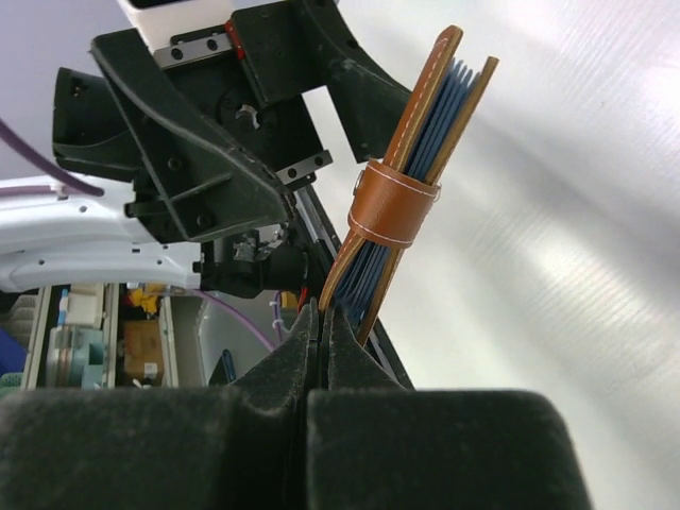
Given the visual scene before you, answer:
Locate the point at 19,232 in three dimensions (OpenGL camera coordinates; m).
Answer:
(-0.273, 0.021, -0.347)

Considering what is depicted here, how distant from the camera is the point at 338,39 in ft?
0.743

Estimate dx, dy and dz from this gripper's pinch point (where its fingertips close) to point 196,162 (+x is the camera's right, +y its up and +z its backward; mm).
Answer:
(-62, 64, -44)

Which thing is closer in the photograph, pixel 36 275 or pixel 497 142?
pixel 497 142

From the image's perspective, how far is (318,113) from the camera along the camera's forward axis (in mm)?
589

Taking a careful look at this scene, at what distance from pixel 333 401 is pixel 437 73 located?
0.348 feet

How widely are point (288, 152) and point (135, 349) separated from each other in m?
2.490

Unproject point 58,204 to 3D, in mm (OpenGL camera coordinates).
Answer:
(-238, 44, -346)

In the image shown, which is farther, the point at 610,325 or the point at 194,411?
the point at 610,325

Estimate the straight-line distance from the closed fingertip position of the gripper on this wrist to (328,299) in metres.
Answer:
0.013

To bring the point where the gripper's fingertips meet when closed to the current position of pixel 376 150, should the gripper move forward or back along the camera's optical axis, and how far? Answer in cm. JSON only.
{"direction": "forward", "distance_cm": 8.6}

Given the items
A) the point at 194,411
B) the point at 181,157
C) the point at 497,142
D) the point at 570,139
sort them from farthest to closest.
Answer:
the point at 497,142 > the point at 570,139 > the point at 181,157 > the point at 194,411

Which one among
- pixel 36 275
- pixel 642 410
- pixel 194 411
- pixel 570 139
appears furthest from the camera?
pixel 36 275

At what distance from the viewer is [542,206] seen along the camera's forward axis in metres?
0.283

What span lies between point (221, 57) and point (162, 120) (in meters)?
0.073

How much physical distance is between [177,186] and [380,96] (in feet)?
0.365

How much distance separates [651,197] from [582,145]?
5.5 centimetres

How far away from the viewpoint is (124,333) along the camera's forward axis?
7.959 ft

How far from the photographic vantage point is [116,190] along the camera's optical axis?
350 millimetres

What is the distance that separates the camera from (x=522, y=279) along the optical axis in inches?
11.44

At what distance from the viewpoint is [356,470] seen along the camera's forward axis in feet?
0.099

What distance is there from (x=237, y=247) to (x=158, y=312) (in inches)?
95.55

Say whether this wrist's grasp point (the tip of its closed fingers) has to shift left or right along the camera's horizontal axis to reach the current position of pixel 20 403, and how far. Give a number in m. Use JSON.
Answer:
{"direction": "left", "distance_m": 0.020}

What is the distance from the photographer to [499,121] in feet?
1.046

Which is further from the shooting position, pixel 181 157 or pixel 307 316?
pixel 181 157

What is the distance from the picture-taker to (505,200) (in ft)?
1.013

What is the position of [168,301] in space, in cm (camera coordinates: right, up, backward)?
(-113.2, -28.5, -269.4)
